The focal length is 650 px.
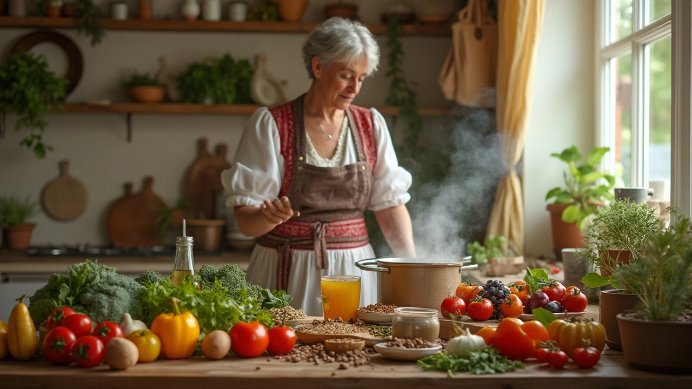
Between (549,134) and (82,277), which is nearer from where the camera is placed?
(82,277)

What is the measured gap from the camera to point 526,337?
1339mm

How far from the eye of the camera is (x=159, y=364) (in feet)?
4.33

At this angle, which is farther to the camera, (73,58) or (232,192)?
(73,58)

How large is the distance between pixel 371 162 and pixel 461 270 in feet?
3.04

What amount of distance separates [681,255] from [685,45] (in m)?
1.13

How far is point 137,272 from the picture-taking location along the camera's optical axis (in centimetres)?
366

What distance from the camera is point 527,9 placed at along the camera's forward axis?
10.7 feet

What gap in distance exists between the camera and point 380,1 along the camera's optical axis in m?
4.38

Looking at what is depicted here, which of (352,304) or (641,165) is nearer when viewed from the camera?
(352,304)

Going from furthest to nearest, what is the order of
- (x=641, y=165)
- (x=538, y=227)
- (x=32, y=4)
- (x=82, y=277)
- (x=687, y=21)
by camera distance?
(x=32, y=4), (x=538, y=227), (x=641, y=165), (x=687, y=21), (x=82, y=277)

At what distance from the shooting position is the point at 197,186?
171 inches

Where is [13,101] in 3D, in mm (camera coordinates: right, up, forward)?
(-1976, 554, 3875)

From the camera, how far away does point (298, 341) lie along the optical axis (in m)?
1.54

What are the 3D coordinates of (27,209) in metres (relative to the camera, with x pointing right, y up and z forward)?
(-2.05, -0.10, 4.20)

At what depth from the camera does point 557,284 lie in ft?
5.45

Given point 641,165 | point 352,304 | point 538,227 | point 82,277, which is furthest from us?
point 538,227

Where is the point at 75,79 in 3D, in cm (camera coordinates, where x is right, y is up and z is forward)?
(-175, 75, 423)

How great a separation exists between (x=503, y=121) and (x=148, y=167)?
7.69 feet

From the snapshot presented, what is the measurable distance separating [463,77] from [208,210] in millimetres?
1867

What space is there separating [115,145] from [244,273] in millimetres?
2952

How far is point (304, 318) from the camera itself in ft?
5.66

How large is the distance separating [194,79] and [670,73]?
2.70 metres
